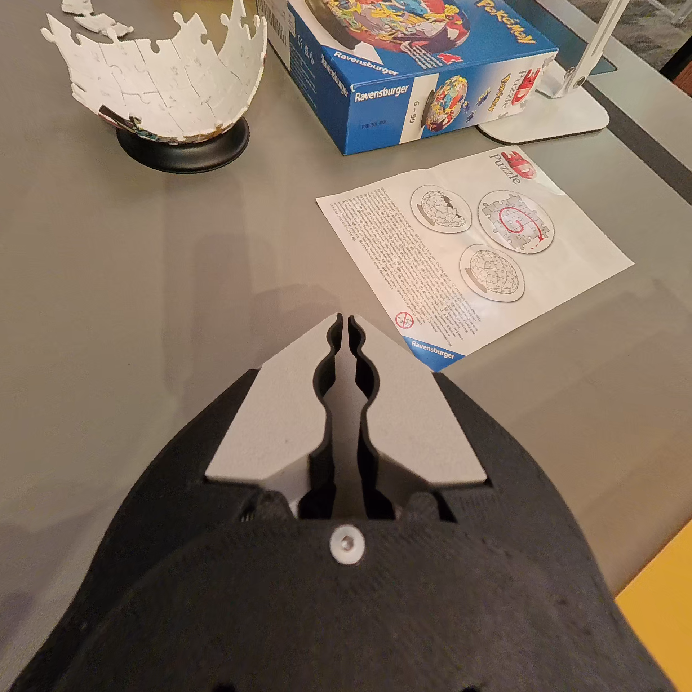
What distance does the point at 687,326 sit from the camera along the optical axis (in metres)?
0.215

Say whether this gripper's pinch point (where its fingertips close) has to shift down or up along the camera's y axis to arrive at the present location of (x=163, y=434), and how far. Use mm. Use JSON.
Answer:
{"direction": "down", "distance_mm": 58}

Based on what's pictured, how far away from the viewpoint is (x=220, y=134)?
0.208 meters

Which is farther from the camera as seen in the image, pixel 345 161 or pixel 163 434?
pixel 345 161

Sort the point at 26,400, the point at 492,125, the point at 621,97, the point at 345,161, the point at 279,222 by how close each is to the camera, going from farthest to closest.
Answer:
the point at 621,97 > the point at 492,125 > the point at 345,161 > the point at 279,222 > the point at 26,400

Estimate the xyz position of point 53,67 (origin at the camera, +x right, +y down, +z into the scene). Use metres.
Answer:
(-0.228, -0.217, 0.227)

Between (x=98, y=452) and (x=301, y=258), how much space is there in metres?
0.149

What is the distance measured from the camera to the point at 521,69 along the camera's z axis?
0.779 feet

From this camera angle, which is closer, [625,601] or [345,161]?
[625,601]

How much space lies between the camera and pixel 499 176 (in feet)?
0.828

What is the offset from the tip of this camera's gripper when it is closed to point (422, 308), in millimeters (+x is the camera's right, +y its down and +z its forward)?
(49, -10, 38)

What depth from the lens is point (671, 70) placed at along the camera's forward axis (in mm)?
1222

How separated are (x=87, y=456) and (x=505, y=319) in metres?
0.244

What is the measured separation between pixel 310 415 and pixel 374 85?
22.9 centimetres

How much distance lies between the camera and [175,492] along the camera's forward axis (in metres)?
0.061

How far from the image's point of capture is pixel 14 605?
0.366 feet

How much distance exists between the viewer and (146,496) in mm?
60

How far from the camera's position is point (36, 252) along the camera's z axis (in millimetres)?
167

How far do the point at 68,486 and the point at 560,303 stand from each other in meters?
0.302

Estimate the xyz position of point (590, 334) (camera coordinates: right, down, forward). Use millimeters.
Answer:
(169, -8, 201)

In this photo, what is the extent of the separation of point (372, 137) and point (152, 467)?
0.260m

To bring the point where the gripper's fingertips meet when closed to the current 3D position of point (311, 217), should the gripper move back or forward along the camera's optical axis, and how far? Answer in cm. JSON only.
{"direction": "forward", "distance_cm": 5.4}

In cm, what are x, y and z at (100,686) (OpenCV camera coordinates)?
(-3.1, 4.2, 3.6)

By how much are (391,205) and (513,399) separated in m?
0.161

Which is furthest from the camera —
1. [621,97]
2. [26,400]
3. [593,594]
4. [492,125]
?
[621,97]

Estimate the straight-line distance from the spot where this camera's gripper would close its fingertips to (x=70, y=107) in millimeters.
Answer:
265

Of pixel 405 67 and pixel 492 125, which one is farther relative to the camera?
pixel 492 125
